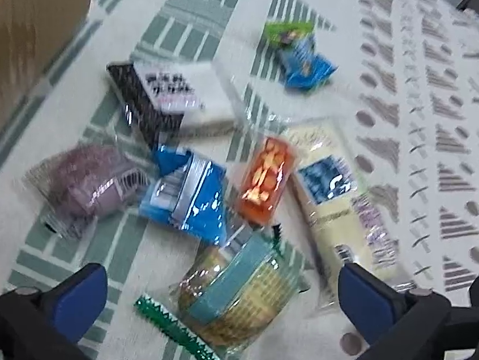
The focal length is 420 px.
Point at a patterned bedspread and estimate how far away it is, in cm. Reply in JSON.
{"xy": [443, 119], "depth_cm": 37.5}
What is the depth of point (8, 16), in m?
0.145
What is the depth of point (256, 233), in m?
0.211
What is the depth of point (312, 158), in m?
0.261
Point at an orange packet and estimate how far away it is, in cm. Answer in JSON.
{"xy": [270, 167], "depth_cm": 23.5}
